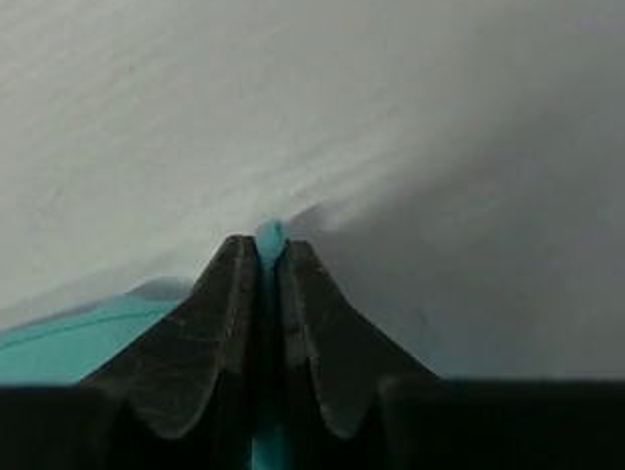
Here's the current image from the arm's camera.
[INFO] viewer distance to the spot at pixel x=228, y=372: 9.0 cm.
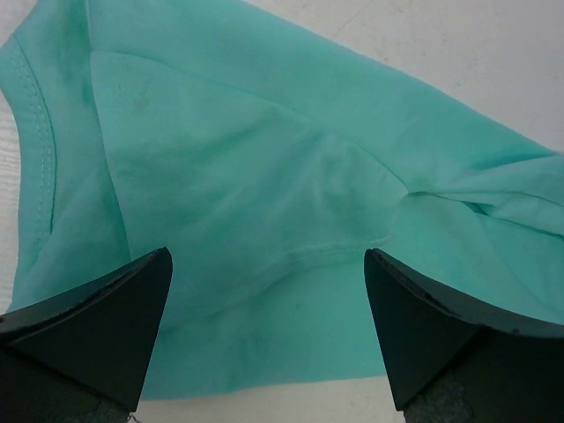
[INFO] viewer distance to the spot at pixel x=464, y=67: 27.9 cm.
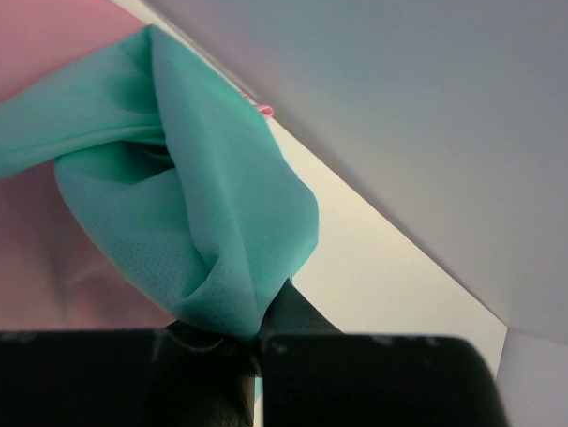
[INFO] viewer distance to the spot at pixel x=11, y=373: 3.0 cm.
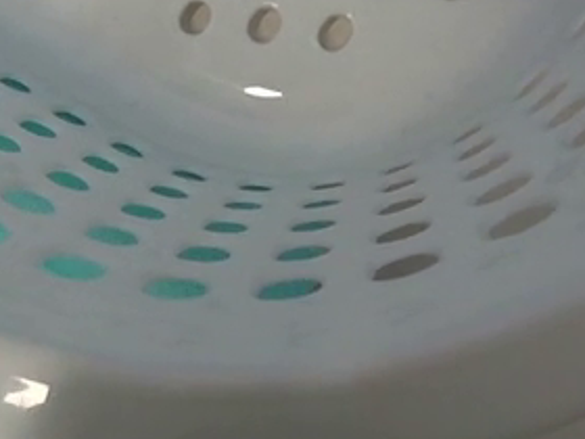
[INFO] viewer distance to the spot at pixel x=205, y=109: 14.8 cm.
